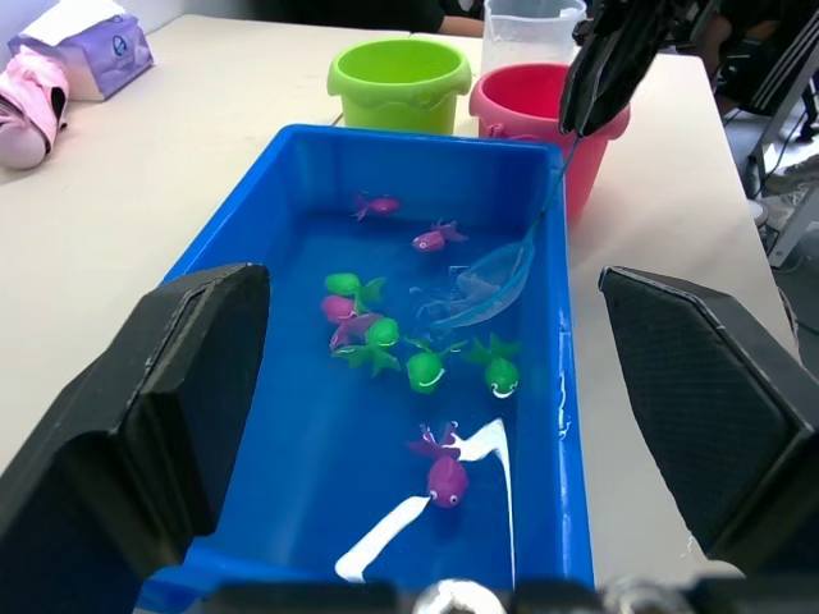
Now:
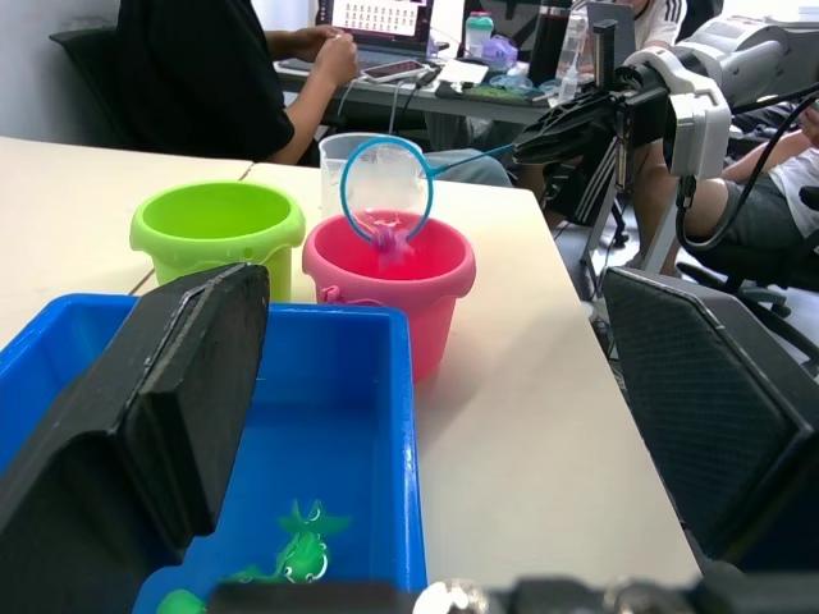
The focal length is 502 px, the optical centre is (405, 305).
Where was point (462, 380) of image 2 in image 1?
[603, 224]
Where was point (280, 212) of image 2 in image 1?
[452, 63]
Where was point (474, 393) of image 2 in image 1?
[612, 235]
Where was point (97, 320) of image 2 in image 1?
[311, 146]
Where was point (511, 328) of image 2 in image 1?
[656, 185]
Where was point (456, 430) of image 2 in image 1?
[593, 261]
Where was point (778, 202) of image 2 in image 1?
out of view
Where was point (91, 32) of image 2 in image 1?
out of view
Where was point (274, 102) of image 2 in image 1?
out of view
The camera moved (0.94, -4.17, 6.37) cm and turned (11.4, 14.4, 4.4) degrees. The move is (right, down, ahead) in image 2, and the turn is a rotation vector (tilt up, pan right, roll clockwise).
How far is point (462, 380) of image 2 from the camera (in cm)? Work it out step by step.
Match in image 1: (603, 224)
Lens distortion: small
With the camera's turn undone = (603, 224) rotated by (-11.4, -14.4, -4.4) degrees = (463, 318)
Parallax in y = 318 − 380 = -62 px
Pixels from centre = 318 − 305 = 13 px
Depth = (focal length × move down − pixels from centre × move ahead) / parallax = (502 × (-4.17) − 13 × 6.37) / (-62) = (-2093.34 − 82.81) / (-62) = -2176.15 / (-62) = 35.1 cm
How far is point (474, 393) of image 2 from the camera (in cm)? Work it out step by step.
Match in image 1: (612, 235)
Lens distortion: small
With the camera's turn undone = (612, 235) rotated by (-11.4, -14.4, -4.4) degrees = (472, 327)
Parallax in y = 327 − 393 = -66 px
Pixels from centre = 327 − 305 = 22 px
Depth = (focal length × move down − pixels from centre × move ahead) / parallax = (502 × (-4.17) − 22 × 6.37) / (-66) = (-2093.34 − 140.14) / (-66) = -2233.48 / (-66) = 33.8 cm
